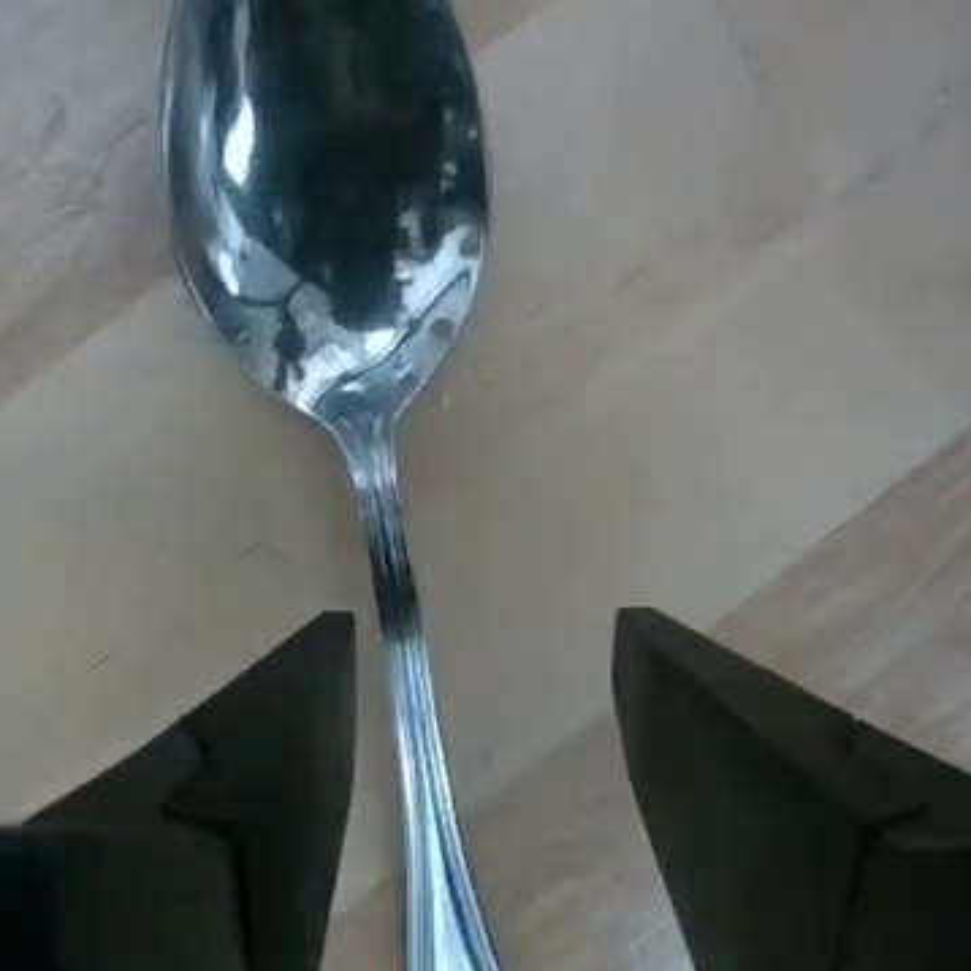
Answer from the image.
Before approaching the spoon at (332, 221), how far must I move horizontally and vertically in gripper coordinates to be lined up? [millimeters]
21 millimeters left, 50 millimeters up

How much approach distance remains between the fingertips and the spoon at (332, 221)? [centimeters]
~1.5 centimeters

